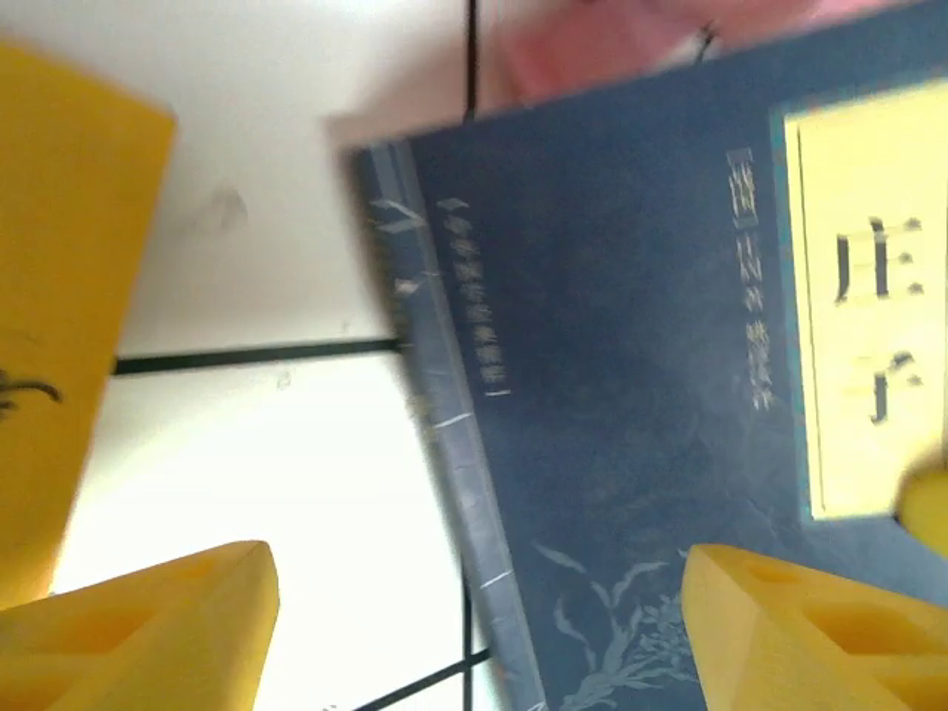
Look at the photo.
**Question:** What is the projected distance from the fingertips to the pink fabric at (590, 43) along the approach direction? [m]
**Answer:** About 0.126 metres.

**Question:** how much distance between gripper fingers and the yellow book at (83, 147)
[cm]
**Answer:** That's about 9.7 centimetres.

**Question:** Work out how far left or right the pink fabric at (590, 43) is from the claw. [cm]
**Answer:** 3.3 centimetres to the right, more or less.

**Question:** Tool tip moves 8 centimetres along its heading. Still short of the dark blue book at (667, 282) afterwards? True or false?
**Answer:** false

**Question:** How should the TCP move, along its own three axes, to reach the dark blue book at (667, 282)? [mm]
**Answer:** It's 41 millimetres to the right, 30 millimetres up and 54 millimetres forward in the gripper's frame.

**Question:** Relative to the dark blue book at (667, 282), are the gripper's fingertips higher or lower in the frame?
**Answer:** In the frame, the gripper's fingertips appear lower than the dark blue book at (667, 282).

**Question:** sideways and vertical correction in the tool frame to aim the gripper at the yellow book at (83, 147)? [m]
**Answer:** Aligning the claw with the yellow book at (83, 147) in the gripper frame takes 0.067 metres to the left and 0.061 metres up.

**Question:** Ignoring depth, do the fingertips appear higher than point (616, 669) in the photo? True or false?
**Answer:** True.

